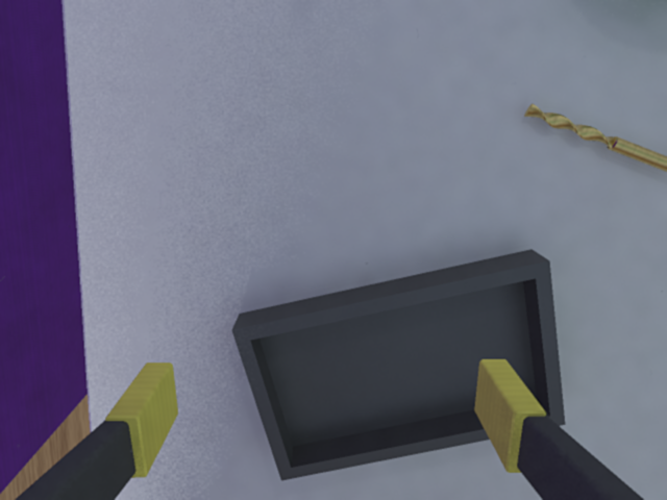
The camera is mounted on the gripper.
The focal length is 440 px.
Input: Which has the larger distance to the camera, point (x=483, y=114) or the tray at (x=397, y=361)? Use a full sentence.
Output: Of point (x=483, y=114) and the tray at (x=397, y=361), the one with the larger depth is the tray at (x=397, y=361).
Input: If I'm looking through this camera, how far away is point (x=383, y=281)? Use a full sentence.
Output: Relative to the camera, point (x=383, y=281) sits at a depth of 231 mm.
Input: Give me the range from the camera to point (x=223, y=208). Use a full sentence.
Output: From the viewpoint of this photo, point (x=223, y=208) is 218 mm away.
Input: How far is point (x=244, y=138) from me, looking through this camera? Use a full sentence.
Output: Point (x=244, y=138) appears at a camera distance of 209 mm.
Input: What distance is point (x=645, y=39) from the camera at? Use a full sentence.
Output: Looking through the camera, point (x=645, y=39) is about 199 mm away.
